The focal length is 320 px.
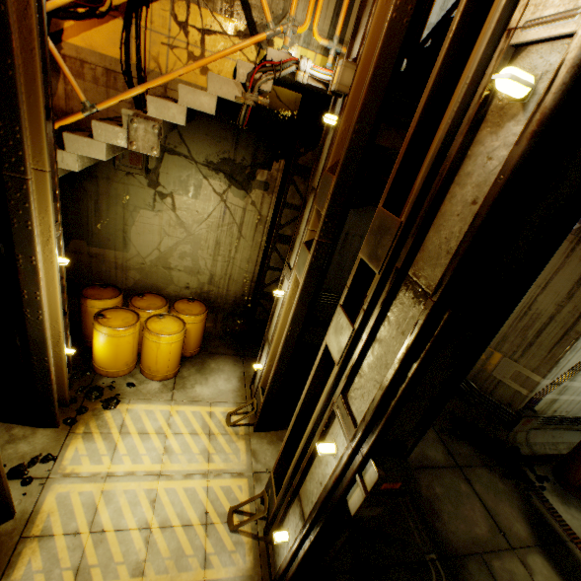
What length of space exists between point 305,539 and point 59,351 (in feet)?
14.6

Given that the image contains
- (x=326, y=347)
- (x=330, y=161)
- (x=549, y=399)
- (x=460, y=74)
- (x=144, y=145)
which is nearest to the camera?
(x=460, y=74)

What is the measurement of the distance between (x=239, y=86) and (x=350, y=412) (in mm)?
4390

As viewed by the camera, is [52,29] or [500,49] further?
[52,29]

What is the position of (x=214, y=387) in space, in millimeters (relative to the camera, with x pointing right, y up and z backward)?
(-1642, -2099, -6766)

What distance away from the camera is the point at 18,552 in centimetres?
372

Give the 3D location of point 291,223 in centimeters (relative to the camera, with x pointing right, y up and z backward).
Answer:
(2, 147, -703)

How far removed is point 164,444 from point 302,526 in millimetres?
3032

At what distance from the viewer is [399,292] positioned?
8.16ft

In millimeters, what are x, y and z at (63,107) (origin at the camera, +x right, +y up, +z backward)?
(-4032, 3248, -5745)

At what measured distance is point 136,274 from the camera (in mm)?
7508

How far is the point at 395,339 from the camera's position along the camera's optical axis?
246cm

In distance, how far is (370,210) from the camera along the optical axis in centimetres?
779

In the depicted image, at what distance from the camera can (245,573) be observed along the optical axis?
13.5 feet

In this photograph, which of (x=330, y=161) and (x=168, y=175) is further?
(x=168, y=175)

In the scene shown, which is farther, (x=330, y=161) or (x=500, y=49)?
(x=330, y=161)

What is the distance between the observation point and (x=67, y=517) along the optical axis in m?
4.14

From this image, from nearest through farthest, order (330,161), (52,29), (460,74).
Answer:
(460,74) → (330,161) → (52,29)

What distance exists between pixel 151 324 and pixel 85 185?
3.08 meters

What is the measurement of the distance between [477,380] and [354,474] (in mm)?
6350

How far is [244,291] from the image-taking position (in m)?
8.26

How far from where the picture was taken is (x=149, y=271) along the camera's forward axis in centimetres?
753

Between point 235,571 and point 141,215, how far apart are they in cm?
652
